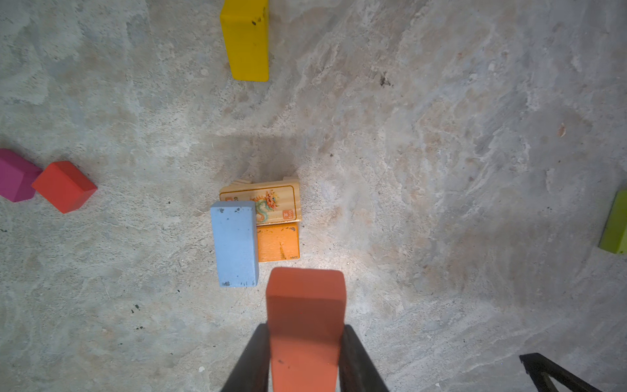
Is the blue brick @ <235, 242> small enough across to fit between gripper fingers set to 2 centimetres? No.
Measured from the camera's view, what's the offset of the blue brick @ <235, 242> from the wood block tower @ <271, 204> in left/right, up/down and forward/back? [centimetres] 2.4 to the left, 2.6 down, 0.9 back
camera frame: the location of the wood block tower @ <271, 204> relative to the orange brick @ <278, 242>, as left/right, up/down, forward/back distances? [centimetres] 0.5 to the left, 2.9 up, 0.9 back
